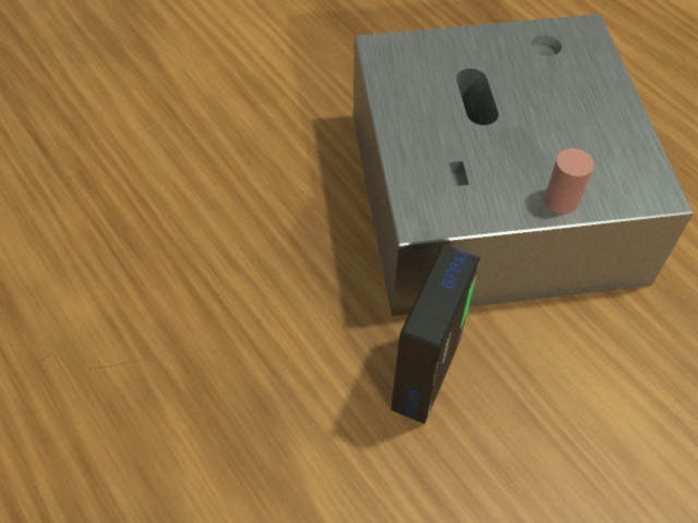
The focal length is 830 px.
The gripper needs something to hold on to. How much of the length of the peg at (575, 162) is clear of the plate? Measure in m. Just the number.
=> 0.02
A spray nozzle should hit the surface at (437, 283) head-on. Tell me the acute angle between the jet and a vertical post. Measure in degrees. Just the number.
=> 0
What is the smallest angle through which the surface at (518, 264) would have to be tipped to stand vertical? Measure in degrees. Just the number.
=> 0
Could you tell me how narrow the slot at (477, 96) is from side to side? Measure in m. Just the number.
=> 0.01
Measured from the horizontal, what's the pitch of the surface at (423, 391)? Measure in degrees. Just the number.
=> 90
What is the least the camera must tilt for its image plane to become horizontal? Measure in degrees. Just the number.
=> 34
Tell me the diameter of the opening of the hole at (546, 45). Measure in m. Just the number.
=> 0.01
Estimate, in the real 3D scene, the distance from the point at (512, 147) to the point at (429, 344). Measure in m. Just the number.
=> 0.09
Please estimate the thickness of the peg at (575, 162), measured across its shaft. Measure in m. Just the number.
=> 0.01
